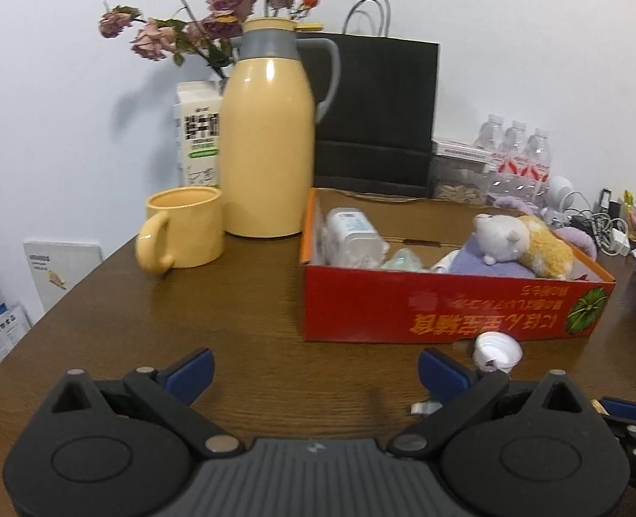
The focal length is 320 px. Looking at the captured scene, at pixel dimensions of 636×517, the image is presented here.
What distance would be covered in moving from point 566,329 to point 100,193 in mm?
990

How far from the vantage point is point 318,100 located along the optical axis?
512mm

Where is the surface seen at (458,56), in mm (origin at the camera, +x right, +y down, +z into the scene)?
(295, -427, 530)

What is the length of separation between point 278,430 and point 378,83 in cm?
52.5

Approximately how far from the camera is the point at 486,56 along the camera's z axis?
1.706 feet

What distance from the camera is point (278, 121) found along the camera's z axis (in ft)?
1.266

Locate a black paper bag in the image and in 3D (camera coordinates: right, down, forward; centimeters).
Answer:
(375, 113), at (9.9, -25.0, 50.7)

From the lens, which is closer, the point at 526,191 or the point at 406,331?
the point at 406,331

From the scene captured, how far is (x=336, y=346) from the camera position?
253 millimetres

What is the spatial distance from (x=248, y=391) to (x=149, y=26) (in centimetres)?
51.4

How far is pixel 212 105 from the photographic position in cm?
46.6

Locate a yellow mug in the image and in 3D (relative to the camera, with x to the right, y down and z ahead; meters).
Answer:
(186, 227), at (-0.147, -0.036, 0.338)

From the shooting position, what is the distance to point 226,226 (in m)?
0.455

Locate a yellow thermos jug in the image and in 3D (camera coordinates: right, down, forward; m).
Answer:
(268, 156), at (-0.065, -0.133, 0.401)

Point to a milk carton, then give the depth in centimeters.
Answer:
(199, 139), 47.9 centimeters

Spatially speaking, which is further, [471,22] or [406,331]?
[471,22]

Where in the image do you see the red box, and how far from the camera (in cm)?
(448, 324), 24.5 cm

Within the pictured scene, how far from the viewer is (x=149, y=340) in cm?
24.2

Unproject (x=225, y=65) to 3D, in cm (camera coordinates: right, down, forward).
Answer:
(-16.2, -34.2, 47.4)

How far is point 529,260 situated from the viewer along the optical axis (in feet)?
1.059

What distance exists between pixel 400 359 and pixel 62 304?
0.355 meters

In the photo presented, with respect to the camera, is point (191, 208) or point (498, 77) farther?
point (498, 77)
